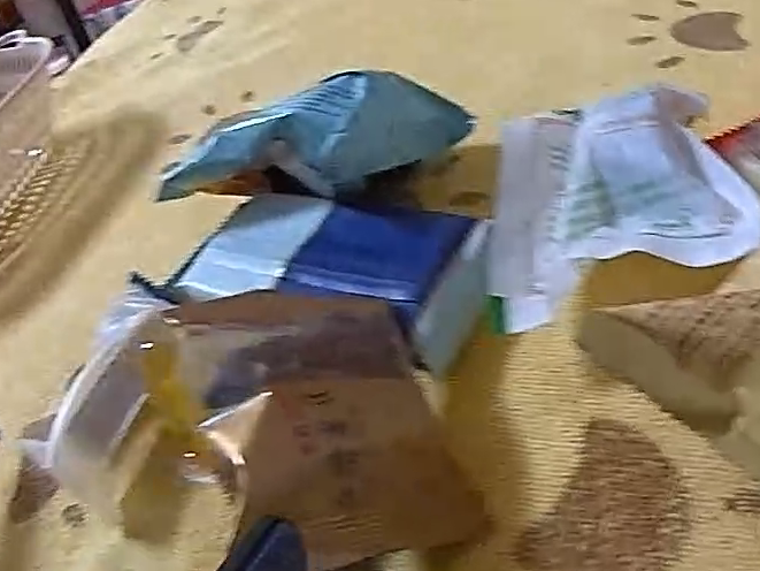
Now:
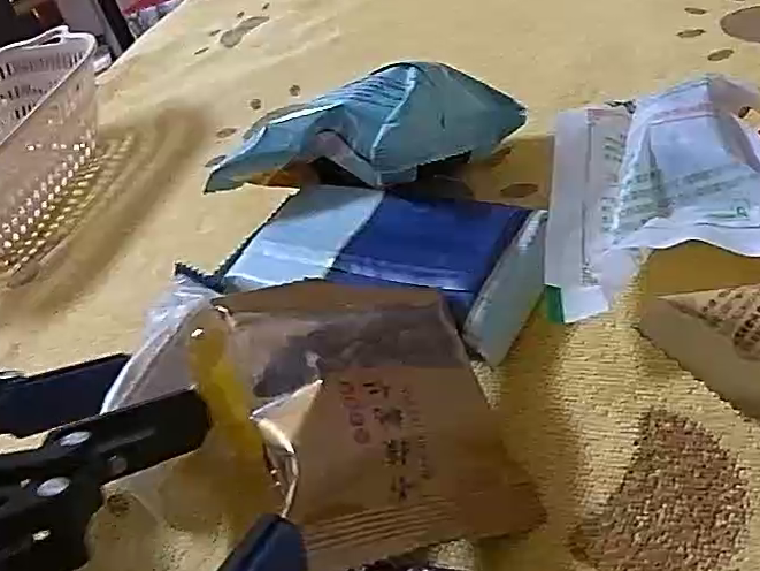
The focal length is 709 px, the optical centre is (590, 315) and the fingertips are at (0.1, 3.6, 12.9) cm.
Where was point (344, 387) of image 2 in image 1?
[291, 398]
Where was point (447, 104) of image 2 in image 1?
[396, 112]
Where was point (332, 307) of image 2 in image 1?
[281, 318]
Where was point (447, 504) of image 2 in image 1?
[393, 514]
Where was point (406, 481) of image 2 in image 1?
[352, 492]
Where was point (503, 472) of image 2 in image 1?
[448, 482]
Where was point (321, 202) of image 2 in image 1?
[271, 211]
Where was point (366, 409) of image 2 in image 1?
[312, 420]
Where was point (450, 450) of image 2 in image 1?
[395, 460]
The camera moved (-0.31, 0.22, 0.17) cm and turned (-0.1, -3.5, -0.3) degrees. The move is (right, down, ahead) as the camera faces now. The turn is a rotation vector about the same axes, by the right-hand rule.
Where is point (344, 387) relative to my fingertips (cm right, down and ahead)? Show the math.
Same point in image 1: (291, 398)
Lens distortion: too large to triangulate
Estimated depth ≈ 15.0 cm
Right of the camera ≈ -5.5 cm
Down from the camera ≈ 1.6 cm
Offset = (right, down, depth) − fingertips = (-5.5, 1.6, 15.0) − (0.1, 3.6, 12.9) = (-5.6, -2.0, 2.1) cm
Between the fingers? no
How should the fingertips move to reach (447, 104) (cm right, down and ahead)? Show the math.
Same point in image 1: (396, 112)
Lens distortion: too large to triangulate
Estimated depth ≈ 23.5 cm
Right of the camera ≈ -5.0 cm
Down from the camera ≈ -7.3 cm
Offset = (right, down, depth) − fingertips = (-5.0, -7.3, 23.5) − (0.1, 3.6, 12.9) = (-5.1, -10.9, 10.6) cm
Between the fingers? no
